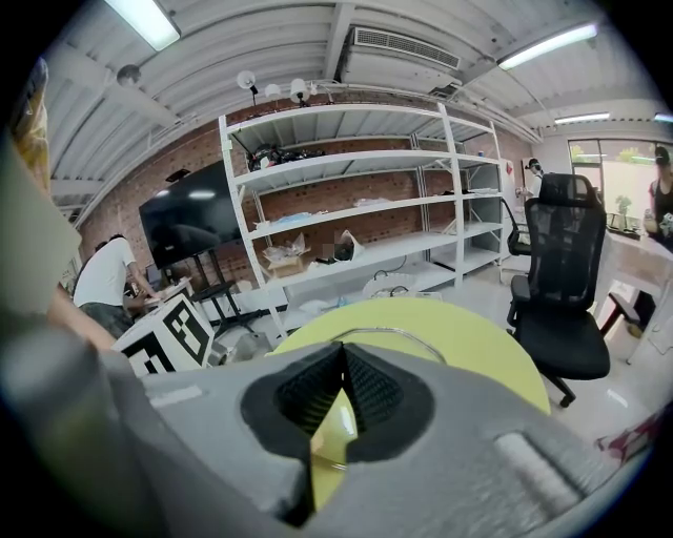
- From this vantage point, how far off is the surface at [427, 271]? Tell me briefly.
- Relative to the camera, the surface at [427, 271] sits at a depth of 1.79 m.
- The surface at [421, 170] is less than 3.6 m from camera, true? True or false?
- True
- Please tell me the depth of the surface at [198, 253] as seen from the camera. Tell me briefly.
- Measured from the camera, the surface at [198, 253] is 1.21 m away.
